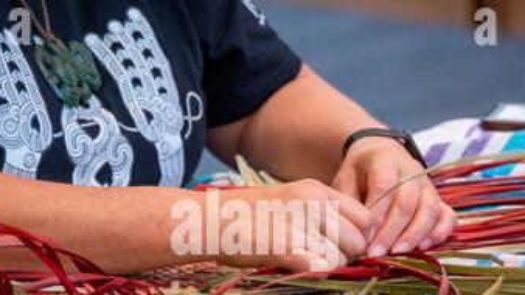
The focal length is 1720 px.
What's the z-distance of the green pounamu pendant from the camera (feet)?
4.9 ft
real length of the green pounamu pendant (feet)?
0.2 ft
In the actual world, the green pounamu pendant at x=69, y=70 is how far from the black wristwatch at x=387, y=134 (feet)?
1.0 ft
